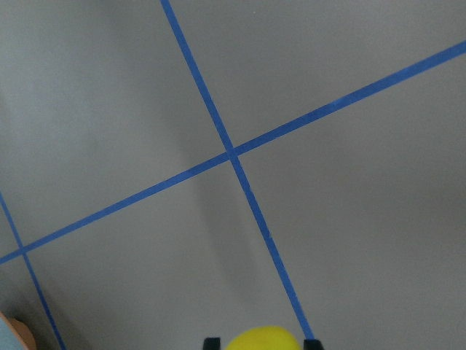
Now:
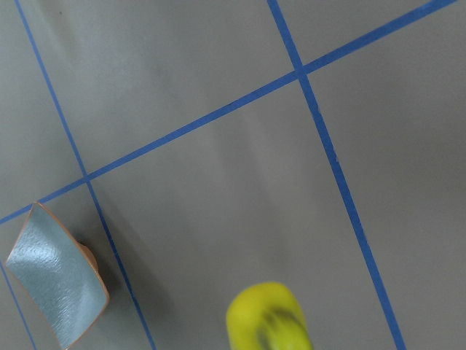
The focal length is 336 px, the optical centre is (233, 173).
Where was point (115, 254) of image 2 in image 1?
[53, 330]
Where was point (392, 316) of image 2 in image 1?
out of view
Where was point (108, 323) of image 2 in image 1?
out of view
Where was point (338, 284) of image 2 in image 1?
out of view
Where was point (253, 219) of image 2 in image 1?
[194, 293]
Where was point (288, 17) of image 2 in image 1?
[218, 103]
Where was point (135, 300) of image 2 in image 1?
out of view
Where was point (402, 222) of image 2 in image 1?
[332, 296]
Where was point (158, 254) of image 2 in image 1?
[99, 329]
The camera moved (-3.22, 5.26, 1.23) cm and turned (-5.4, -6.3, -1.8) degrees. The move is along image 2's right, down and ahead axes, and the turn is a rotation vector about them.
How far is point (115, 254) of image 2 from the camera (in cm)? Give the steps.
In image 1: (53, 330)
Lens distortion: small
Corrected for the turn = (53, 330) rotated by (5.4, 6.3, 1.8) degrees = (100, 282)
Shift in y = 282 - 254 = 28 px
Pixels from centre = 282 - 173 = 109 px
Depth = (focal length × move down - pixels from centre × move ahead) / shift = (336 × 5.26 - 109 × 1.23) / 28 = (1767.36 - 134.07) / 28 = 1633.29 / 28 = 58.3 cm
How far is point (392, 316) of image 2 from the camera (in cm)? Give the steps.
In image 1: out of view, so can't triangulate
Depth ≈ 37.5 cm
